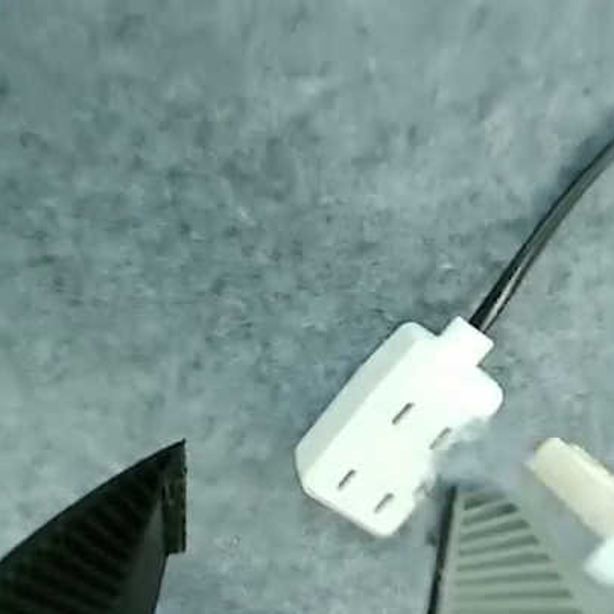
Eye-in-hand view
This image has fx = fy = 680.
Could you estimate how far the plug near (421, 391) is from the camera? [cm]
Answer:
16.2 centimeters.
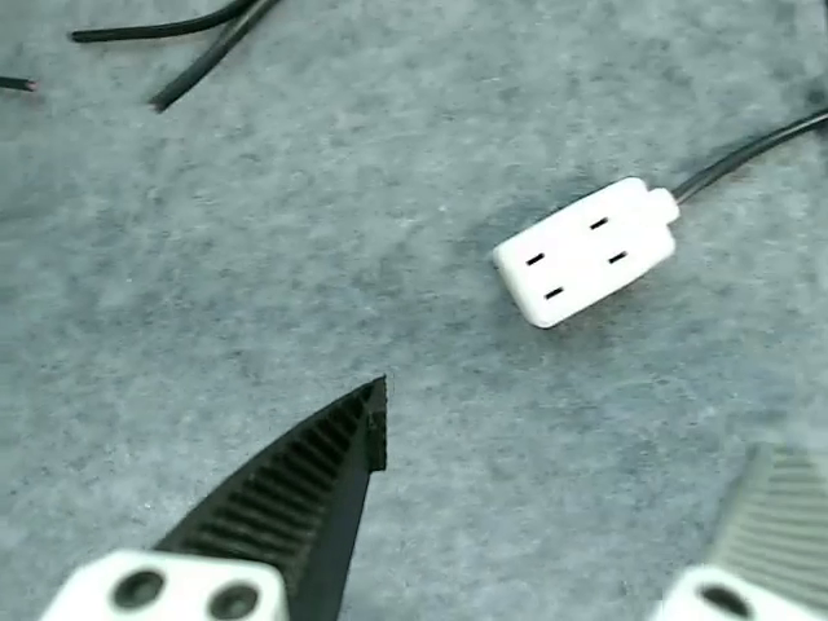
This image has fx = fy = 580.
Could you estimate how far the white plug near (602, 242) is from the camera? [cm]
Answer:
17.6 centimeters.
